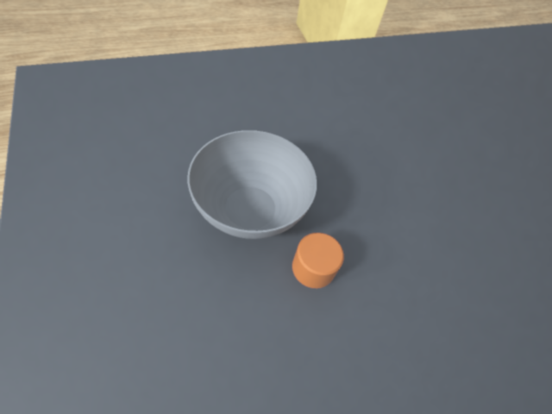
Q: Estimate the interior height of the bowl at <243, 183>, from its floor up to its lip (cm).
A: 4.4 cm
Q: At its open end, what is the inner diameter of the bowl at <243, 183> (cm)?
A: 9.8 cm
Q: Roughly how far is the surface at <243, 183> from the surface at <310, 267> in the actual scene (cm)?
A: 10.8 cm
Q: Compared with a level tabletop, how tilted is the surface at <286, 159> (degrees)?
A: 66 degrees
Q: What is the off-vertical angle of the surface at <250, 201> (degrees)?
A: 90 degrees
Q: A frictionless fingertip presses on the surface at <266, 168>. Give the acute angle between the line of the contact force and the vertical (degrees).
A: 50 degrees
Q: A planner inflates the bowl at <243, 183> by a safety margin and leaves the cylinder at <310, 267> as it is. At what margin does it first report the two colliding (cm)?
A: 1.2 cm
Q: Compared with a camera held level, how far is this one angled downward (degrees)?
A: 56 degrees
